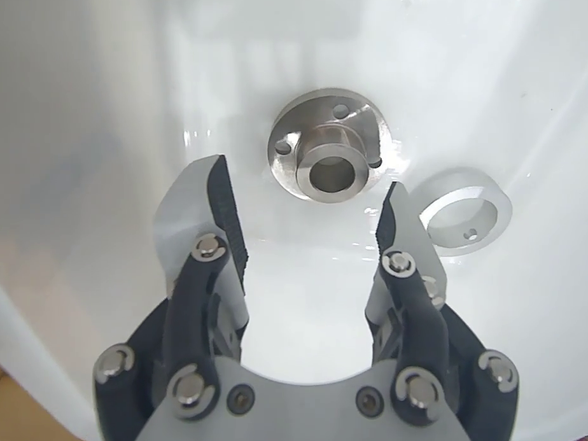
Q1. Pushing it toward the image centre, which direction does the round metal flange located at column 452, row 222 go: left or right?
A1. left

Q2. If the silver flanged metal bushing located at column 330, row 140 and the round metal flange located at column 452, row 222 swapped places, would the silver flanged metal bushing located at column 330, row 140 end up farther left in the picture?
A2. no

Q3. If y coordinates were measured upward from the bottom edge of the photo, which of the round metal flange located at column 452, row 222 or the silver flanged metal bushing located at column 330, row 140 would have the larger y?
A3. the silver flanged metal bushing

